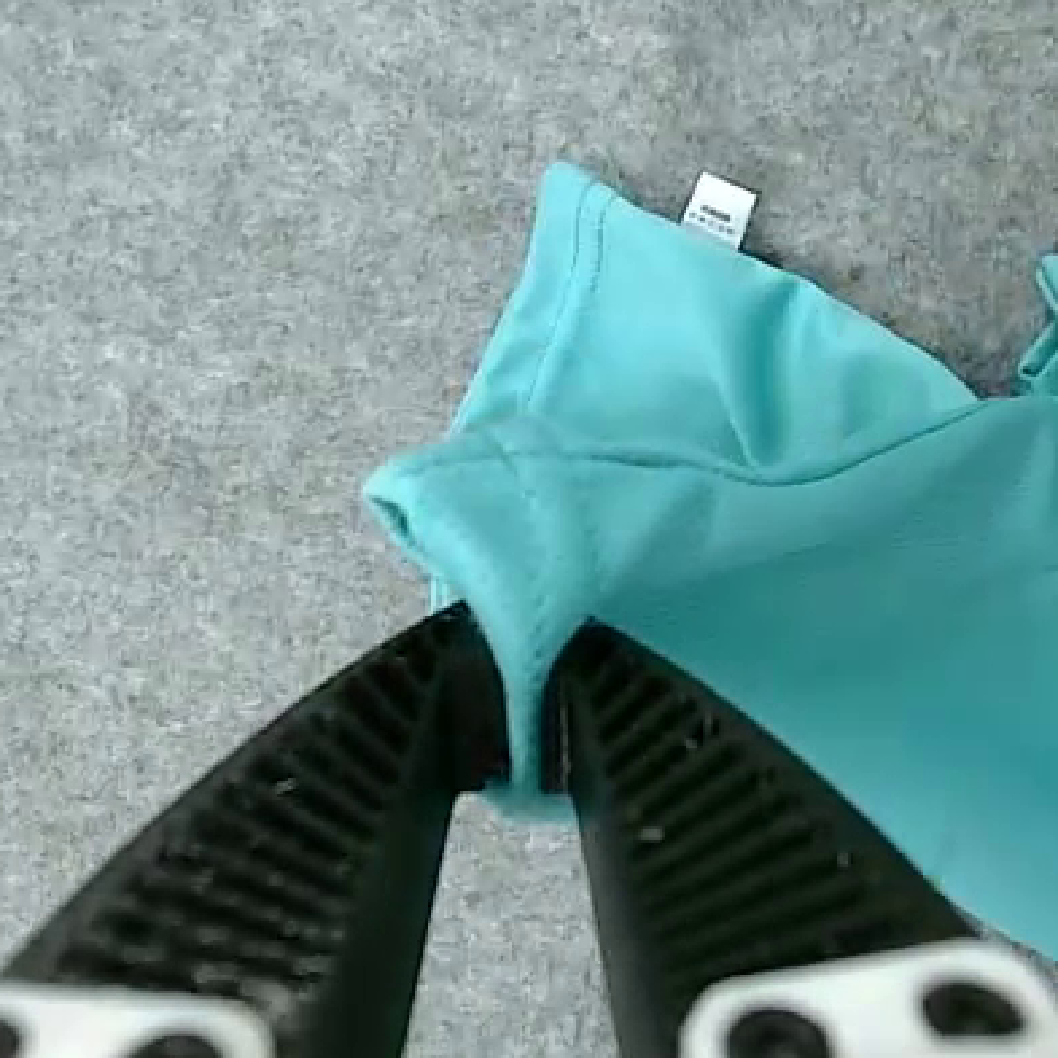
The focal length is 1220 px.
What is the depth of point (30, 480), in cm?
35.2
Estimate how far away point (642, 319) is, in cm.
28.3
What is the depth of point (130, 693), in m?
0.344
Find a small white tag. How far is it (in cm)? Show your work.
Position in the image: (722, 208)
Edges: (689, 196), (748, 223)
Span in the image = sqrt((748 - 689)^2 + (223 - 196)^2) = 65 px
Actual span: about 1.6 cm
Depth = focal length * actual span / span in the image = 1220 * 1.6 / 65 = 30.0 cm
